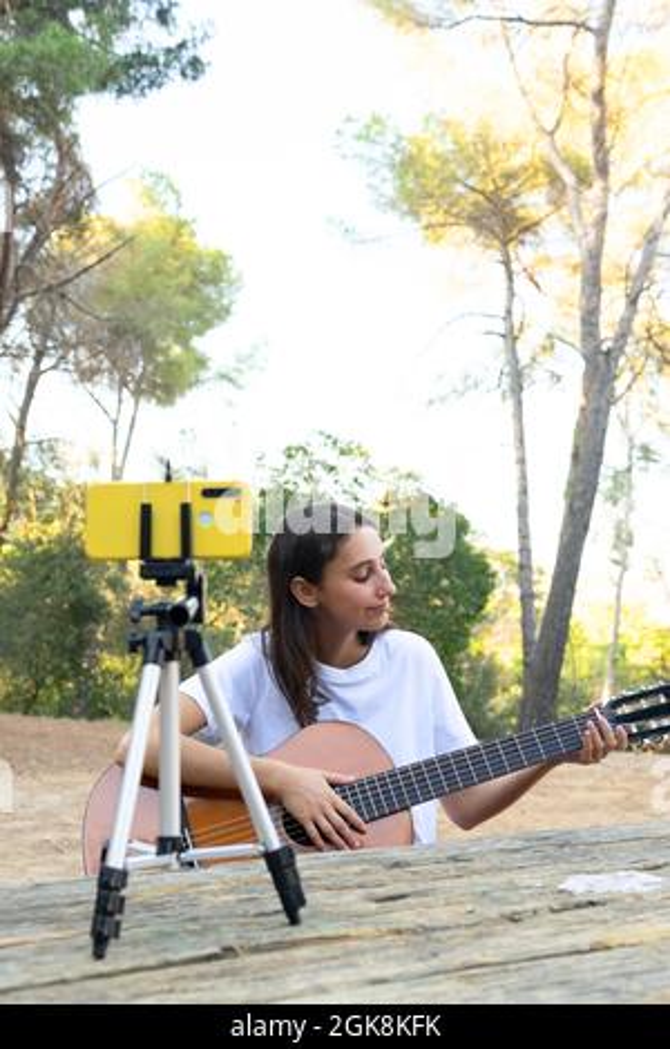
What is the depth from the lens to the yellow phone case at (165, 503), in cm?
137.7
